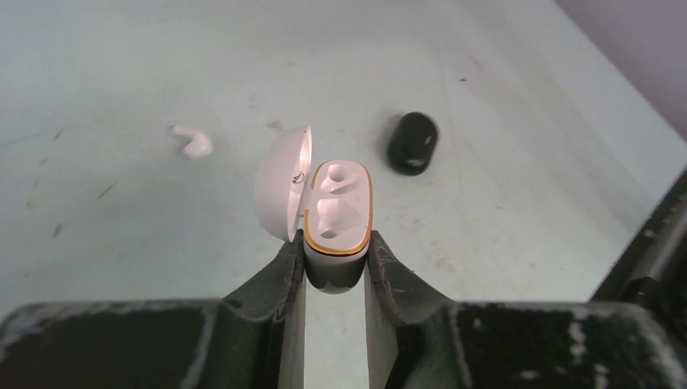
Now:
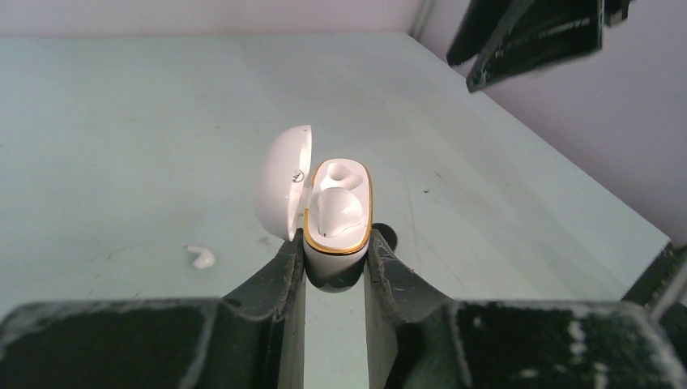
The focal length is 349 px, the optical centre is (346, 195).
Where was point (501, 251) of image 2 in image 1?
[542, 156]
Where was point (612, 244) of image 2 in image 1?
[647, 156]
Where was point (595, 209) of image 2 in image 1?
[632, 117]
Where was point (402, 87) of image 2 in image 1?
out of view
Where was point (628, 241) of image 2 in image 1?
[661, 153]
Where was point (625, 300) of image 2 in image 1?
[655, 215]
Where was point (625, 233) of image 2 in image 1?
[658, 145]
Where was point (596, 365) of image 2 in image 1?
on the gripper
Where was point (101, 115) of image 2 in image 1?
out of view
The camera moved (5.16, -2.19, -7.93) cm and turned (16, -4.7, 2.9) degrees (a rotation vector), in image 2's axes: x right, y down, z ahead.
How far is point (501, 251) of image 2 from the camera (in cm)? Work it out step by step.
Same point in image 1: (542, 156)
Lens distortion: small
Without the rotation = (542, 156) rotated by (-16, 4.7, -2.9) degrees = (583, 243)
Shift in x = 583 - 501 = 82 px
Pixels from centre = 583 - 346 = 237 px
Depth = (focal length × move right - pixels from centre × move ahead) / shift = (349 × 5.16 - 237 × (-7.93)) / 82 = (1800.84 - (-1879.41)) / 82 = 3680.25 / 82 = 44.9 cm
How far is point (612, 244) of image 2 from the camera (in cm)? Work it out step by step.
Same point in image 1: (647, 156)
Lens distortion: small
Without the rotation = (647, 156) rotated by (-16, 4.7, -2.9) degrees = (701, 238)
Shift in x = 701 - 612 = 89 px
Pixels from centre = 701 - 346 = 355 px
Depth = (focal length × move right - pixels from centre × move ahead) / shift = (349 × 5.16 - 355 × (-7.93)) / 89 = (1800.84 - (-2815.15)) / 89 = 4615.99 / 89 = 51.9 cm
